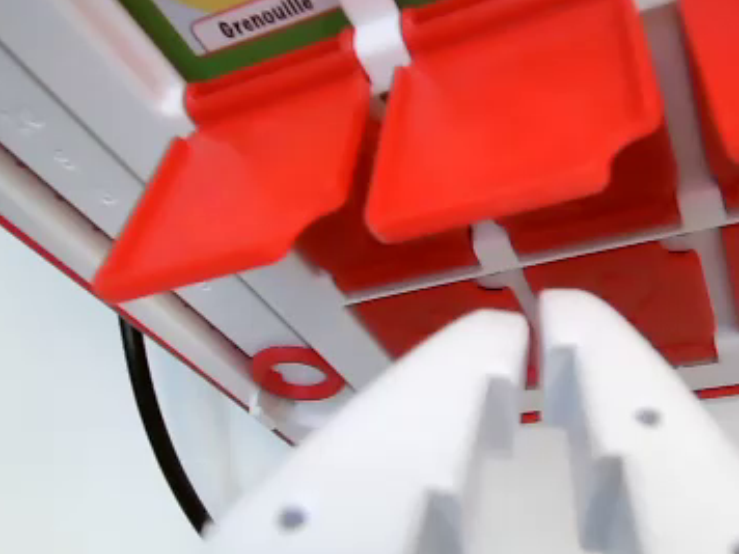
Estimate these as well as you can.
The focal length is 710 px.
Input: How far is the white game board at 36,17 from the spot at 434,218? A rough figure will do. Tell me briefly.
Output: About 6 centimetres apart.
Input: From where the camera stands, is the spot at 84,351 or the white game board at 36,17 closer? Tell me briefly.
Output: That's the white game board at 36,17.
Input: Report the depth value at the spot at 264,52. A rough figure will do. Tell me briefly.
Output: Approximately 9 centimetres.
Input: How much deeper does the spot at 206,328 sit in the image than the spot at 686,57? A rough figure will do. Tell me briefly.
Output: About 6 centimetres.
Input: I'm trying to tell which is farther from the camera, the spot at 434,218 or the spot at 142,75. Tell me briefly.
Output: The spot at 142,75 is the more distant one.
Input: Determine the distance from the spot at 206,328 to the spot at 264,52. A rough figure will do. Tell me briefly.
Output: Around 7 centimetres.
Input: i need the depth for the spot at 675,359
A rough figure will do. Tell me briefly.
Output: The depth is 13 centimetres.
